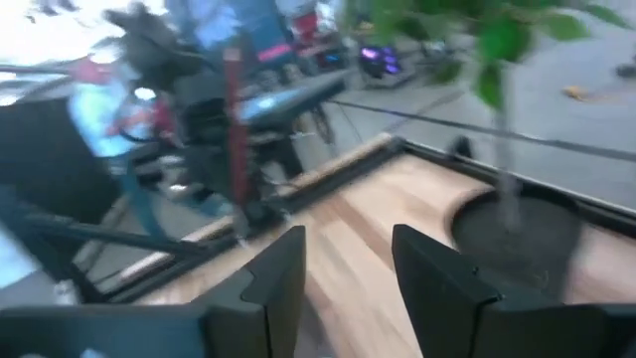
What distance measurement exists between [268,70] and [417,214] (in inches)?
29.30

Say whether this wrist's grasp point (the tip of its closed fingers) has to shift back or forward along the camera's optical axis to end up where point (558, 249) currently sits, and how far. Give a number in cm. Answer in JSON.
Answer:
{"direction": "forward", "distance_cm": 16.0}

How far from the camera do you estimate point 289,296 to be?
0.249 feet

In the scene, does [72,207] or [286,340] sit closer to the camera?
[286,340]

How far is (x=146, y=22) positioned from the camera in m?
0.369

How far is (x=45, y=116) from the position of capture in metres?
3.206

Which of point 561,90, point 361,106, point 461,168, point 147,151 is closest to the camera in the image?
point 147,151

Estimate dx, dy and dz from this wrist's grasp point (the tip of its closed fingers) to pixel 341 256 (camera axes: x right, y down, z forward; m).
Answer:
(0.026, 0.104, 0.415)

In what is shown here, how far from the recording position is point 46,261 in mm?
571

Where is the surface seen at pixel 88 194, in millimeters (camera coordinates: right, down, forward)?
(-2555, 154, 3556)

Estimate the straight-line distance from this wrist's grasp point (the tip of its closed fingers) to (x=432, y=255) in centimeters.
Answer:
3.4

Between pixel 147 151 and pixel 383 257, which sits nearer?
pixel 147 151

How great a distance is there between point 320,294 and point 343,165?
1.283 feet

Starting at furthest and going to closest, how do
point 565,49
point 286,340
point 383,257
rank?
1. point 565,49
2. point 383,257
3. point 286,340

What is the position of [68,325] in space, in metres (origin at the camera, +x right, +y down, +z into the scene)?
(-0.028, 0.016, 0.035)

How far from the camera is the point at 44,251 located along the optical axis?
0.566 m

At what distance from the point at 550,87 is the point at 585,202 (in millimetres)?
3038

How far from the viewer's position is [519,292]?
6.2cm

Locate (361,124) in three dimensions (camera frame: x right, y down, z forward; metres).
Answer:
(0.503, -0.661, 3.836)

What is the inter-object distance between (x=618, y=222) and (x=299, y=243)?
44.0cm

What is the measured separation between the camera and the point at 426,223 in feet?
1.678

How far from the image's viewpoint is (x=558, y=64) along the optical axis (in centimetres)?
310.6

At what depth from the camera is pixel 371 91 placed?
16.306ft

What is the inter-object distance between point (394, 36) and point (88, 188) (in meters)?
4.214

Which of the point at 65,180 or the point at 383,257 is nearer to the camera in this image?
the point at 383,257

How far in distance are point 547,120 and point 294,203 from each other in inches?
95.52

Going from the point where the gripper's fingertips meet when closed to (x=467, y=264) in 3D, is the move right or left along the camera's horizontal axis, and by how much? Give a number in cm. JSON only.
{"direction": "right", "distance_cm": 2.4}
